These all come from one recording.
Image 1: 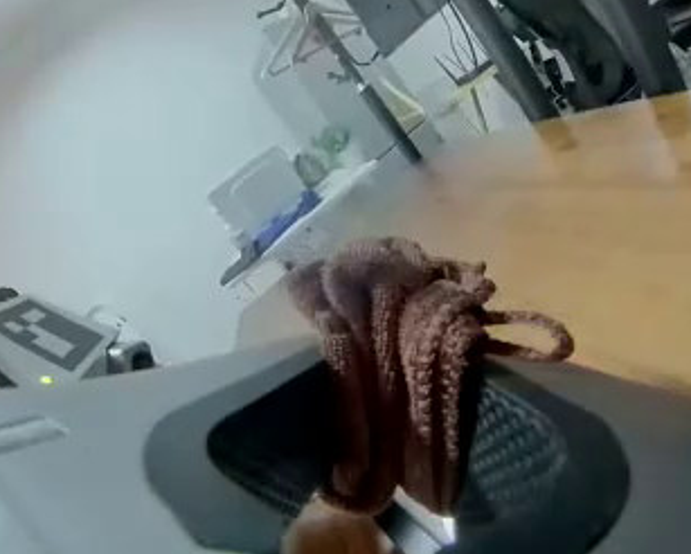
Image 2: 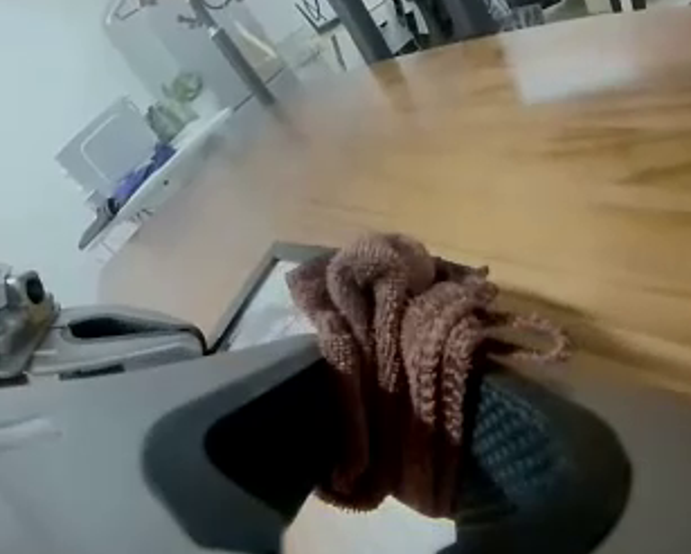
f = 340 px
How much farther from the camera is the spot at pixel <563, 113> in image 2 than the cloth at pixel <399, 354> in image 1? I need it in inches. 3.5 in
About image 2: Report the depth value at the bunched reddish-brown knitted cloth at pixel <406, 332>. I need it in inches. 3.6 in
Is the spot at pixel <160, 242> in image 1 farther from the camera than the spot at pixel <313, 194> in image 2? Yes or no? yes
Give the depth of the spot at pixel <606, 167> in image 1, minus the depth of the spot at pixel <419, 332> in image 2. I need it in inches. 6.3 in
